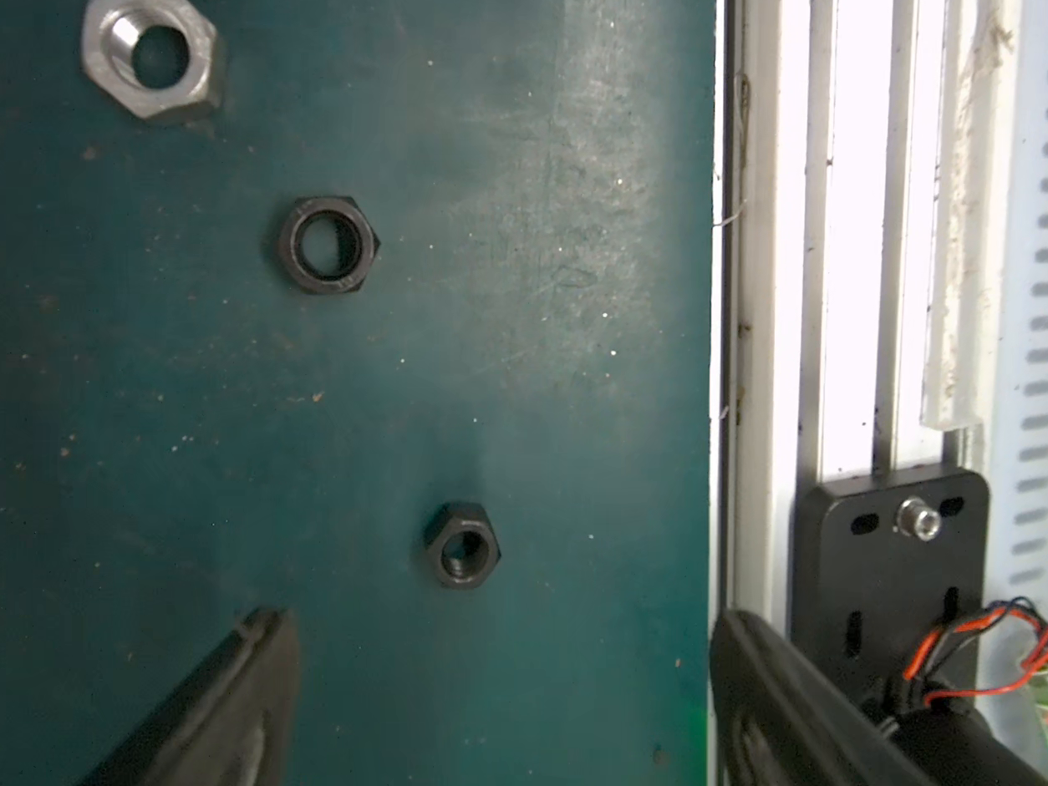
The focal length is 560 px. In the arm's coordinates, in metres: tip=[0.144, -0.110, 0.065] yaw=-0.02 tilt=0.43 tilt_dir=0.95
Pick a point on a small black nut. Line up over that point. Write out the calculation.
Small black nut: pixel (462, 555)
Spot straight below the gripper: (454, 508)
Offset right in the image ~ 0.002 m
Offset up in the image ~ -0.014 m
Image right, in the arm's axes = (cos(yaw), sin(yaw)) = (cos(-0.02), sin(-0.02)) = (1.000, -0.020)
Image up, in the arm's axes = (-sin(yaw), cos(yaw)) = (0.020, 1.000)
Move = offset right * image right + offset up * image up = 0.002 * (1.000, -0.020) + (-0.014) * (0.020, 1.000) = (0.002, -0.014) m
Target = tip + move = (0.144, -0.110) + (0.002, -0.014) = (0.146, -0.124) m
Length of the move = sqrt(0.002**2 + (-0.014)**2) = 0.014 m
Lined up before moving (within 0.02 m)? 0.014 < 0.02, so yes
